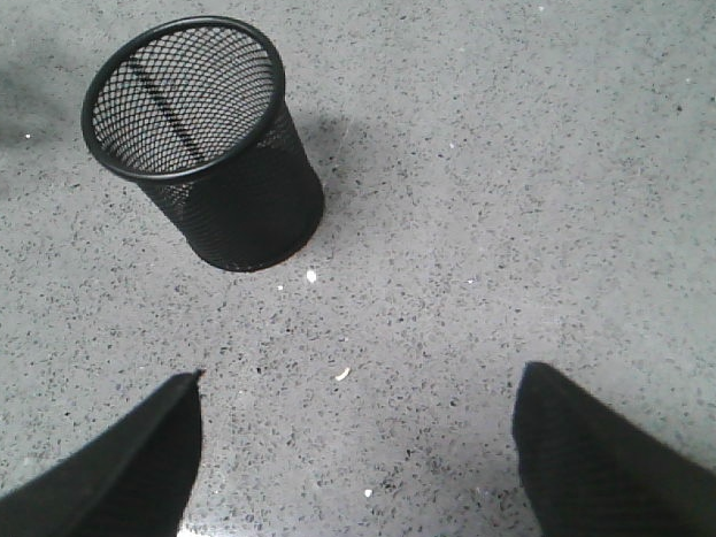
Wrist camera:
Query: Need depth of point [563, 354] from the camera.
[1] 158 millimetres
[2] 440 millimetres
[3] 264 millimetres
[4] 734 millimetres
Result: [3] 264 millimetres
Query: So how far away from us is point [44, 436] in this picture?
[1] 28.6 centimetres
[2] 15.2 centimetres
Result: [1] 28.6 centimetres
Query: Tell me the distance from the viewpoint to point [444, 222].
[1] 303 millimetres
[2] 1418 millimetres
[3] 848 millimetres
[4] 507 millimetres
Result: [1] 303 millimetres
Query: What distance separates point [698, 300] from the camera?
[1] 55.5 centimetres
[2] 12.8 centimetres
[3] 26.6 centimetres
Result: [3] 26.6 centimetres
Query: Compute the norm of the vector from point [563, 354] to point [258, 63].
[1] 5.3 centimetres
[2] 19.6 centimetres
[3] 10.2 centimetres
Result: [2] 19.6 centimetres
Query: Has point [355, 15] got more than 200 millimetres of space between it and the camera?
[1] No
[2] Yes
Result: [2] Yes
